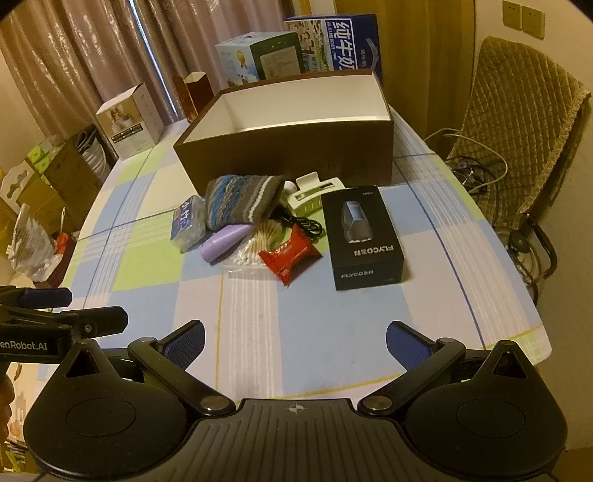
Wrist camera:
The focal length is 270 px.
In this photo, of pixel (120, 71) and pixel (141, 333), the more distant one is pixel (120, 71).
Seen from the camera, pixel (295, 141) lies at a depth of 36.7 cm.
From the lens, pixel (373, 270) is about 29.2 cm away.
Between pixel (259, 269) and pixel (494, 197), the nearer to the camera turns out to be pixel (259, 269).
